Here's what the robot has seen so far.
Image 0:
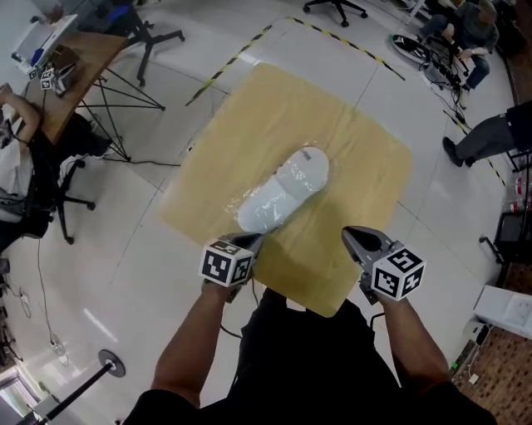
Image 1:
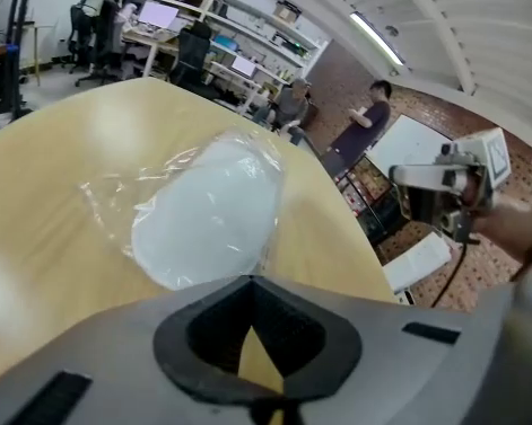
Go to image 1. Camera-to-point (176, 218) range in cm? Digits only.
13.6
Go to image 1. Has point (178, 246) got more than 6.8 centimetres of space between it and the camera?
yes
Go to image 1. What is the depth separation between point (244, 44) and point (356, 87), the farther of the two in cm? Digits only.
66.8
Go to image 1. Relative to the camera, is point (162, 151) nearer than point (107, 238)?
no
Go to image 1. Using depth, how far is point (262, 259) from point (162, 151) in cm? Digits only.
17.5
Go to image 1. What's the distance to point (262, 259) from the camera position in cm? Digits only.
16.4
